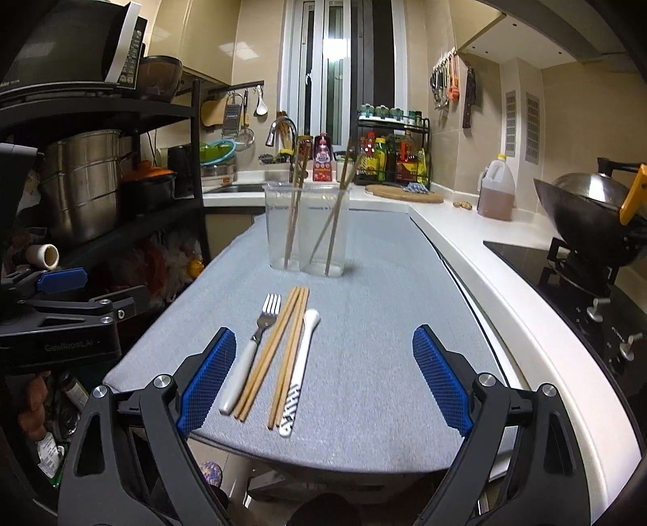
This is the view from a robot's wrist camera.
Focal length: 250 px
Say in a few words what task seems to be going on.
Sorting utensils into clear containers
What's the depth to the grey mat at 384,324? A rough figure will do. Answer in a sentence.
The camera is separated from the grey mat at 384,324 by 320 millimetres.
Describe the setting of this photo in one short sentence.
It is a home kitchen with a stove, a sink and shelves of cookware.
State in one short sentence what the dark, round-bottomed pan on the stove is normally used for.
It is normally used for frying or stir-frying food.
How far is the spot at 259,112 to the grey mat at 384,324? A rough figure will do. Answer in a sentence.
distance from the spot at 259,112 to the grey mat at 384,324 is roughly 1409 millimetres
